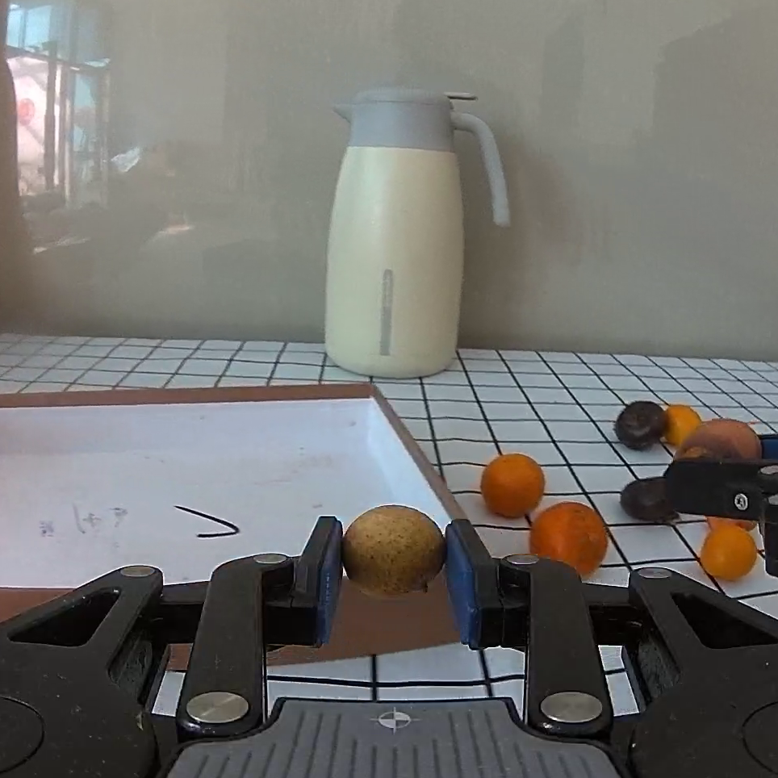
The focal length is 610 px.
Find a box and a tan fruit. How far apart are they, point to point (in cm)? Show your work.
Box: pixel (112, 475), depth ≈ 36.4 cm
Tan fruit: pixel (393, 550), depth ≈ 13.8 cm
Offset across the image ≈ 18.6 cm
Depth offset = 36.4 - 13.8 = 22.6 cm
Straight-line distance = √(offset across the image² + depth offset²) = √(18.6² + 22.6²) = 29.3 cm
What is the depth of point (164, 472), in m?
0.377
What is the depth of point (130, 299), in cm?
68.9
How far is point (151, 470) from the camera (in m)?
0.376
